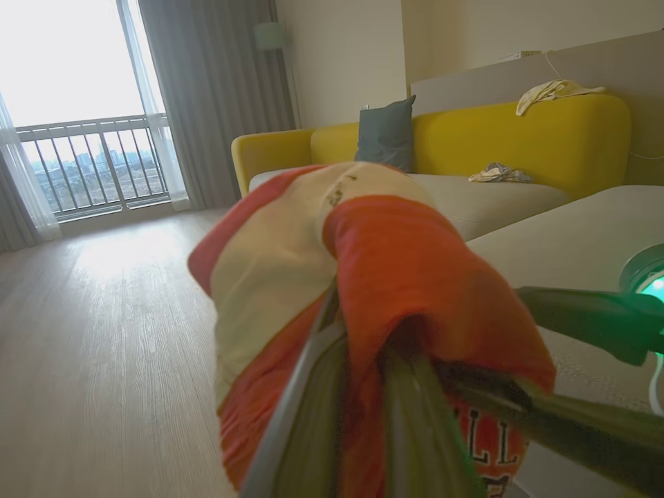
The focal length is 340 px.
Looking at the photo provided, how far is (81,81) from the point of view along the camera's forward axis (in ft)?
9.518

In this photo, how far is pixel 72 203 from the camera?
10.027 ft

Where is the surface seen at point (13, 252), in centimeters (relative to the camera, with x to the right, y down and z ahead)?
(-237.6, 2.7, 274.6)

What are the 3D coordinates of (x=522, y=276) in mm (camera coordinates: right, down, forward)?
(312, 46, 530)

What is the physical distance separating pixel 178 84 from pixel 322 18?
1398 millimetres

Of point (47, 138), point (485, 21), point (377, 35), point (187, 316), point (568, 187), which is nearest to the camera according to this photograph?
point (568, 187)

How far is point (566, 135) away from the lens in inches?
45.65

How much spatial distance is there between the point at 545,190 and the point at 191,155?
3.077 meters

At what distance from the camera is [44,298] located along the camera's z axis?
5.889 feet

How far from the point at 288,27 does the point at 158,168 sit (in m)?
1.840

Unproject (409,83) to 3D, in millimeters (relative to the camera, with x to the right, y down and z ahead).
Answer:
(514, -1116, 2217)

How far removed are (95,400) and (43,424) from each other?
0.390ft

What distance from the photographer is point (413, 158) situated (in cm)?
183.9

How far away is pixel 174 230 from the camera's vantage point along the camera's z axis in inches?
108.34

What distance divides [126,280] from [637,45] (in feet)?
8.197

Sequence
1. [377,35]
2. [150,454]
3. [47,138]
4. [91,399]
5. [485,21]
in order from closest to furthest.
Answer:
1. [150,454]
2. [91,399]
3. [485,21]
4. [377,35]
5. [47,138]

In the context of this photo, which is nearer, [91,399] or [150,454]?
[150,454]

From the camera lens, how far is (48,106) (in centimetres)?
283.5

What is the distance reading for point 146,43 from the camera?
2.994 m

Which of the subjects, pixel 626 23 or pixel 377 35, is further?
pixel 377 35

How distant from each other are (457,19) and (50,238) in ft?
11.259

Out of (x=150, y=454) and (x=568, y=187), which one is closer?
(x=150, y=454)

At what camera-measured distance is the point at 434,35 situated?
7.230ft
